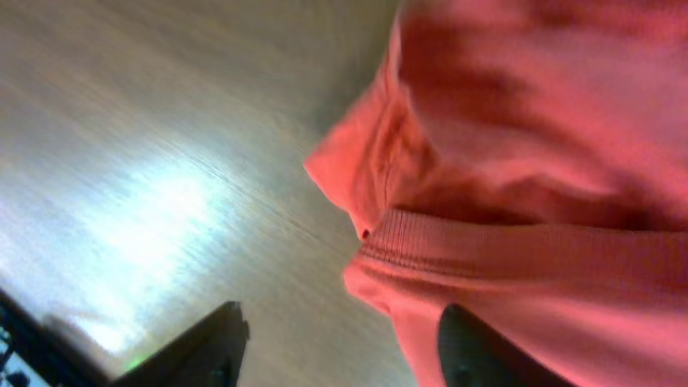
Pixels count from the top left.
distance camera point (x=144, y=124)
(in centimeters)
About 26.7 cm.
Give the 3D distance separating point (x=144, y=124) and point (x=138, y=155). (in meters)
About 0.026 m.
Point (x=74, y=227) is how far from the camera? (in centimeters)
About 31.2 cm.
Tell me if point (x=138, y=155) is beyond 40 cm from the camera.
Nope.
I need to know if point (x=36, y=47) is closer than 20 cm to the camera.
Nope.
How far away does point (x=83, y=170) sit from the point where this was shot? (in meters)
About 0.298 m.
